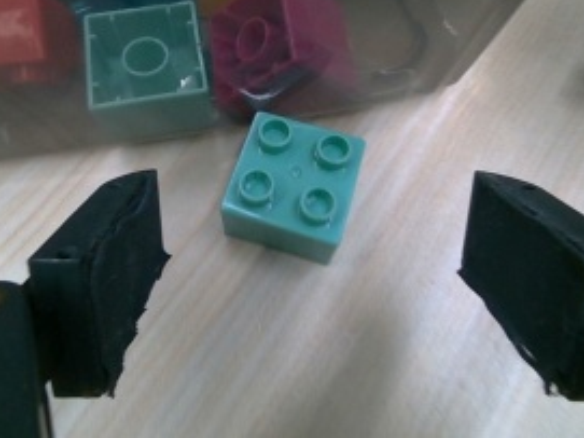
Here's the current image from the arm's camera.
Input: What's the actual width across the small teal four-stud plastic brick?
Output: 1.2 inches
Input: What's the camera depth reading for the small teal four-stud plastic brick?
Output: 4.8 inches
